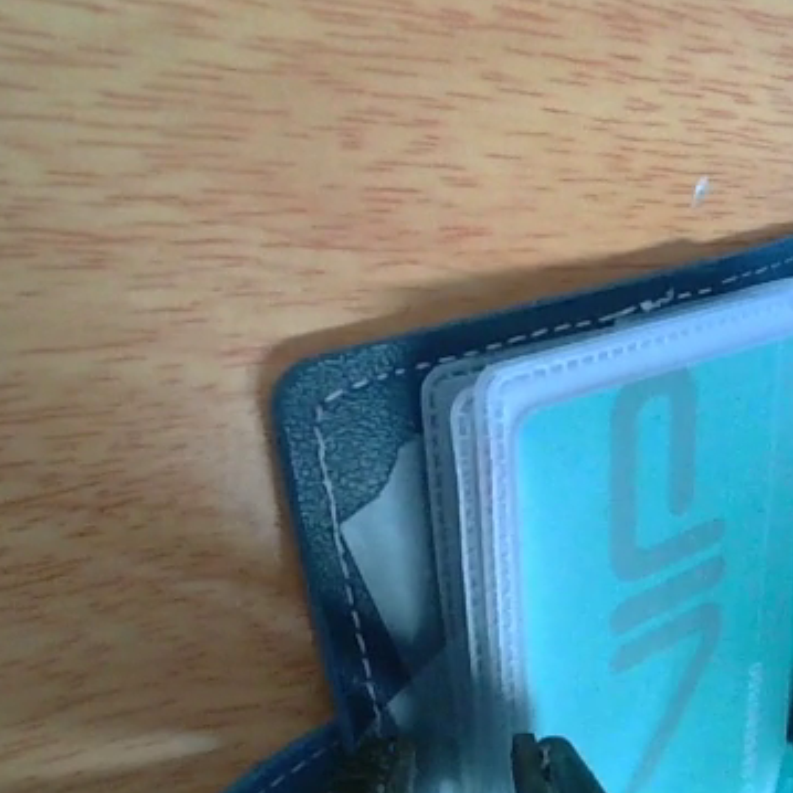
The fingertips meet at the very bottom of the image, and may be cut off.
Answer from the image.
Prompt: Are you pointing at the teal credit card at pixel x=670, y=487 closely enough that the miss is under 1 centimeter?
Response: no

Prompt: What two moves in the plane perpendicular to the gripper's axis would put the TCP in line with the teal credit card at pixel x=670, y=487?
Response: 2.3 centimeters right, 2.8 centimeters up

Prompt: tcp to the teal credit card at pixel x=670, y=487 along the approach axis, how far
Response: roughly 1.8 centimeters

